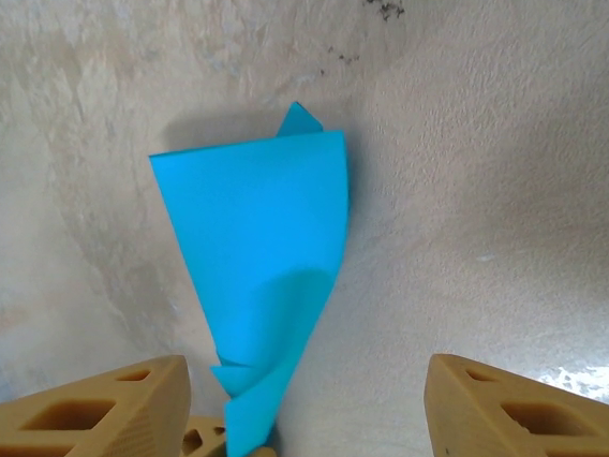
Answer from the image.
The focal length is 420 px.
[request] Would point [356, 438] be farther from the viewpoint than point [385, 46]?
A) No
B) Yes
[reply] B
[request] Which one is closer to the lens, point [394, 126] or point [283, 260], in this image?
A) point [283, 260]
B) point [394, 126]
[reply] B
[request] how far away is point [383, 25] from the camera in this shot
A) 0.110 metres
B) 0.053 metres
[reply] A
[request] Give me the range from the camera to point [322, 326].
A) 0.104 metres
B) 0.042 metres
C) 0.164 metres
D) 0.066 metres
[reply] C
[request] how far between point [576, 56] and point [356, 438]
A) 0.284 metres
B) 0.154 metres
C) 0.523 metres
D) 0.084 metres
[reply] B
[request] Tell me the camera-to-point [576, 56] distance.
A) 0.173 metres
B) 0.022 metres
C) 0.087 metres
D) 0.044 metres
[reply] C
